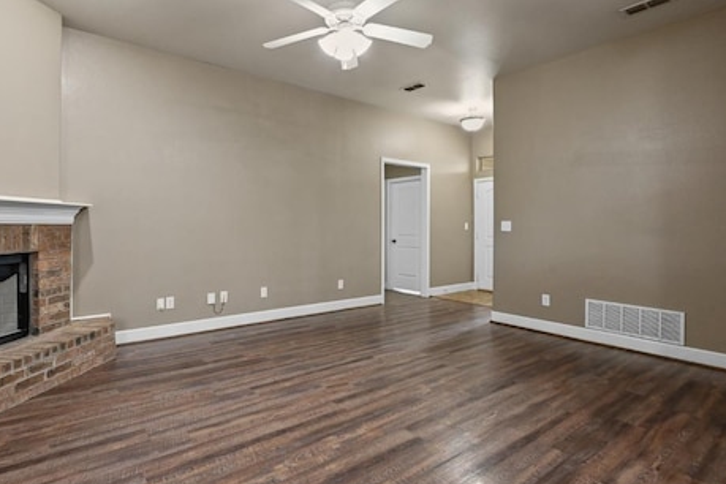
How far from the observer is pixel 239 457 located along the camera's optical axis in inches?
82.4

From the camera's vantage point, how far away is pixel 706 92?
3.69 meters

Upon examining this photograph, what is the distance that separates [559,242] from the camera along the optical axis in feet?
15.3

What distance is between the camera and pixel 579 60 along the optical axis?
4415 mm

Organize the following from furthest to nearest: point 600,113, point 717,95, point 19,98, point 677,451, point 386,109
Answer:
point 386,109 > point 600,113 > point 717,95 > point 19,98 > point 677,451

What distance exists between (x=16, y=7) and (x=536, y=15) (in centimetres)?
406

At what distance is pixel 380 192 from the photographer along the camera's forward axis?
616 cm

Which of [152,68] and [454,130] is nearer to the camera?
[152,68]

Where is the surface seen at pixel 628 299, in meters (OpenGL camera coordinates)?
(2.51, -0.55, -4.16)

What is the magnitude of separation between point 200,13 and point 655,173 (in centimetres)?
424

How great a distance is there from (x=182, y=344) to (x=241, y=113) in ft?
8.49

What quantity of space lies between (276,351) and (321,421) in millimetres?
1421

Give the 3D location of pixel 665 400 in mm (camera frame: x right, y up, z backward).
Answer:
(2027, -1072, -2991)

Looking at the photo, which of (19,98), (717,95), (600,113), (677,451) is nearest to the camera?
(677,451)

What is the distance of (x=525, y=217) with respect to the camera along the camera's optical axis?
4914 millimetres

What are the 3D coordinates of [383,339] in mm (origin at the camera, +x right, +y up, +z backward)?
(194, -999, -4337)

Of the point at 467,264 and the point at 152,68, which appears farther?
the point at 467,264

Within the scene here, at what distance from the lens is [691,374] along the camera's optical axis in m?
3.55

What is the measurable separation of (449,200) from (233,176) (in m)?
4.03

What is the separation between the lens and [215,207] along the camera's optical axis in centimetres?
449

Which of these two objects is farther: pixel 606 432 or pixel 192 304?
pixel 192 304

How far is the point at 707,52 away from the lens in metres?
3.66

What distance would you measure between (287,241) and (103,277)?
6.69ft
